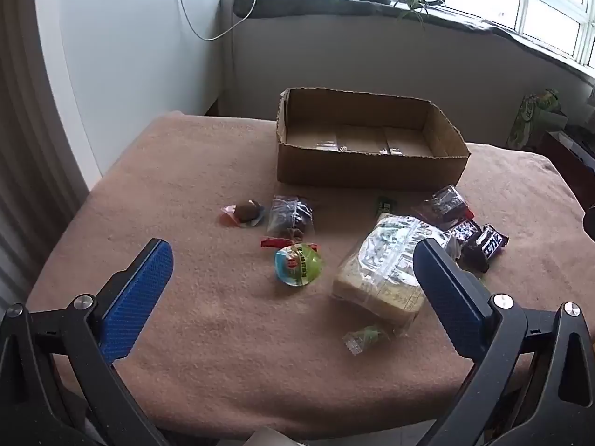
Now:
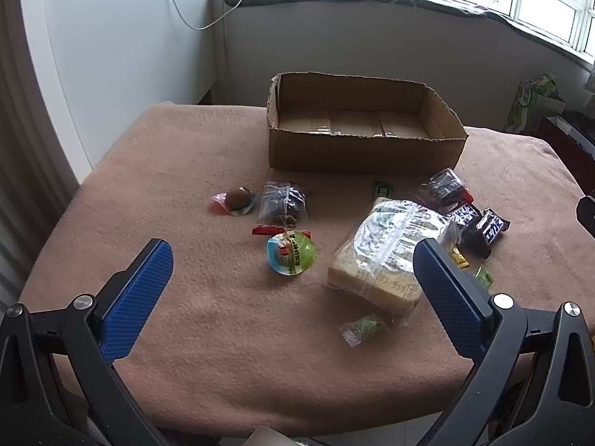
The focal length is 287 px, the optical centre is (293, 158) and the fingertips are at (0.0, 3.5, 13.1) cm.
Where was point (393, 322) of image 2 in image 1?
[394, 332]
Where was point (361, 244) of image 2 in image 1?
[366, 258]
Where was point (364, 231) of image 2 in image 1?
[368, 246]
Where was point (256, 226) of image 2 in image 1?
[265, 238]
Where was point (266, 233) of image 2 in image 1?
[274, 245]
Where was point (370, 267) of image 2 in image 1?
[373, 280]
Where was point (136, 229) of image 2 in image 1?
[146, 238]
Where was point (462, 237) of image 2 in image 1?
[462, 252]
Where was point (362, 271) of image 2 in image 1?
[366, 283]
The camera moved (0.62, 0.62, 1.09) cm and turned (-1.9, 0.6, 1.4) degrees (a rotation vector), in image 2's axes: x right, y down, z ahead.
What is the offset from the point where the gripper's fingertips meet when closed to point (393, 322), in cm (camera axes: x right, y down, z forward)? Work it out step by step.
Same point in image 1: (394, 332)
Lens distortion: too large to triangulate
Depth by eye ≈ 19.6 cm
Right of the camera ≈ 8.1 cm
Down from the camera ≈ 13.3 cm
Offset = (right, down, depth) - fingertips = (8.1, 13.3, 19.6) - (0.0, 3.5, 13.1) = (8.1, 9.8, 6.5) cm
Would the fingertips close on that exact spot? no
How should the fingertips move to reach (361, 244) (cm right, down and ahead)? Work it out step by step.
Same point in image 1: (366, 258)
Lens distortion: small
Corrected for the turn = (366, 258) rotated by (1.9, -0.6, -1.4) degrees = (364, 245)
Disparity in x = 364 - 361 = 3 px, too small to triangulate
Depth by eye ≈ 23.0 cm
Right of the camera ≈ 5.7 cm
Down from the camera ≈ 7.2 cm
Offset = (right, down, depth) - fingertips = (5.7, 7.2, 23.0) - (0.0, 3.5, 13.1) = (5.7, 3.7, 9.9) cm
Would the fingertips close on that exact spot? no
